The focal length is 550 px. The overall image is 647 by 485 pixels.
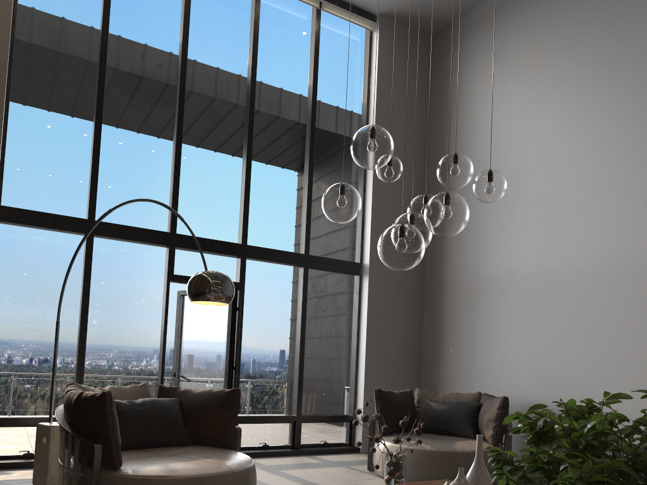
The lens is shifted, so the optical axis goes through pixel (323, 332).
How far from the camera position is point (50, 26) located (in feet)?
18.8

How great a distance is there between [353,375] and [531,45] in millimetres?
4534

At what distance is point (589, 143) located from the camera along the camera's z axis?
573 centimetres

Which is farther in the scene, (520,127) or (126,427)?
(520,127)

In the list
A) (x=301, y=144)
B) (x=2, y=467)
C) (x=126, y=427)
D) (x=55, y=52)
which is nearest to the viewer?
(x=126, y=427)

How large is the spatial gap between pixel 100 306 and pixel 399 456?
4.09 meters

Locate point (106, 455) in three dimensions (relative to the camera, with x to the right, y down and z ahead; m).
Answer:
(-1.38, 0.78, 3.50)

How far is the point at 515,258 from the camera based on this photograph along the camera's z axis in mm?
6450

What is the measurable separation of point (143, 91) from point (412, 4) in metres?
3.78

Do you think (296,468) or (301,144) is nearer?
(296,468)

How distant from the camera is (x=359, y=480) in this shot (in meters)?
5.45

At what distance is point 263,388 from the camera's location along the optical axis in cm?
683

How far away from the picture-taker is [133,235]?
599 cm

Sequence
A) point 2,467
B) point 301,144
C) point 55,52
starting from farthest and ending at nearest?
point 301,144 > point 55,52 > point 2,467

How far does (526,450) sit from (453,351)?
6.82 meters

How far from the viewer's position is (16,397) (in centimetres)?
548

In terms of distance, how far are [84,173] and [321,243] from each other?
2945 millimetres

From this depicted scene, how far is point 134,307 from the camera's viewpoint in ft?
19.9

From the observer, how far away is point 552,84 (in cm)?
617

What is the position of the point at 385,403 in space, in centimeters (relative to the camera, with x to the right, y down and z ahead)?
(66, 76, 595)

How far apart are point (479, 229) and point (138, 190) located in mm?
4115

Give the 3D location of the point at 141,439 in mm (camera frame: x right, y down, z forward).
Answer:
(-1375, 805, 4171)
